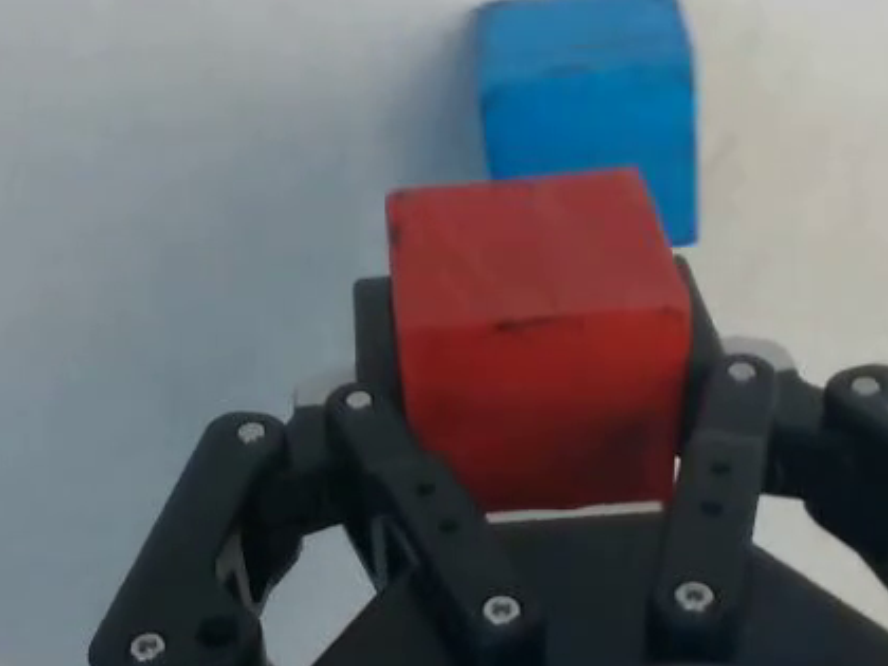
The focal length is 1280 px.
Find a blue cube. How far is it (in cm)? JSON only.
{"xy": [586, 87], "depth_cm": 29.7}
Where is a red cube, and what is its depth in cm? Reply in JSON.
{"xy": [542, 335], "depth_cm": 18.7}
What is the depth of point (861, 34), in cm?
33.4
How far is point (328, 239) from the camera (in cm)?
38.4
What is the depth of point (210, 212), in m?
0.381
